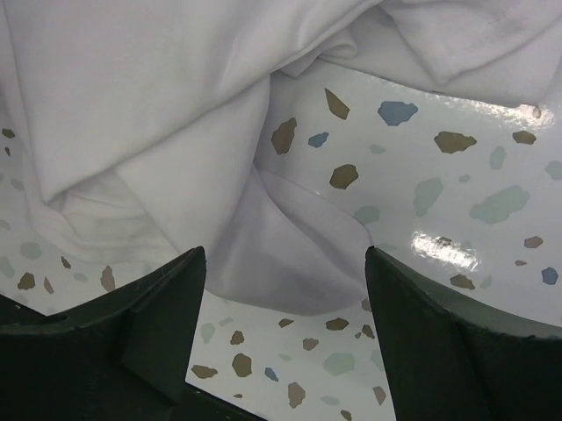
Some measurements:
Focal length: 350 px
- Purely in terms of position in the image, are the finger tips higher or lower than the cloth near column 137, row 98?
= lower
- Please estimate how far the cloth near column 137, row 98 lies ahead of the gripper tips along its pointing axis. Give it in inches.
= 2.4
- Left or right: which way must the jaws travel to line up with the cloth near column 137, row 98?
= left
